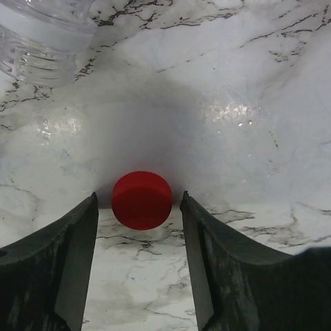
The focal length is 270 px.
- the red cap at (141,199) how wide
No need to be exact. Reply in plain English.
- Around 3 centimeters across.
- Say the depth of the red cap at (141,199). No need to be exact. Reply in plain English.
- 14 centimeters from the camera.
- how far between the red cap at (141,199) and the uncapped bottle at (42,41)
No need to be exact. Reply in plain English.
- It's about 8 centimeters.
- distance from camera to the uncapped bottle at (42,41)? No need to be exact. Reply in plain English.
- That's 8 centimeters.
